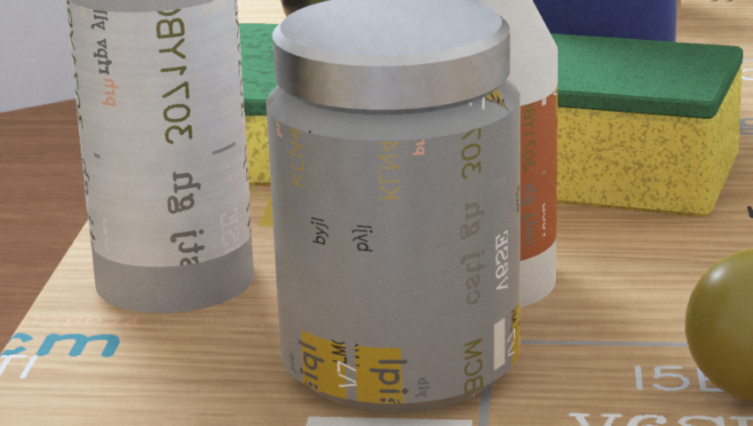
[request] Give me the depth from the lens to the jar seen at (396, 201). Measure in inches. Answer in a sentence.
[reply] By my estimate, the jar seen at (396, 201) is 16.9 inches from the camera.
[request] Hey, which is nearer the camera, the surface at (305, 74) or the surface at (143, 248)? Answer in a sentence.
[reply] Of the surface at (305, 74) and the surface at (143, 248), the shallower in depth is the surface at (305, 74).
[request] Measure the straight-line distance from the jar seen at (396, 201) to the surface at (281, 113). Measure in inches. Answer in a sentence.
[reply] Measured in 3D, the distance from the jar seen at (396, 201) to the surface at (281, 113) is 1.5 inches.
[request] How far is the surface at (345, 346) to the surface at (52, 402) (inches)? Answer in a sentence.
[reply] The distance of the surface at (345, 346) from the surface at (52, 402) is about 3.3 inches.
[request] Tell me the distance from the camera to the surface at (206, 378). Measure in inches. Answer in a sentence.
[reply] The camera is separated from the surface at (206, 378) by 18.9 inches.
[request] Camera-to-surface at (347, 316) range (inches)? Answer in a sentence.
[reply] The surface at (347, 316) has a depth from the camera of 17.5 inches.
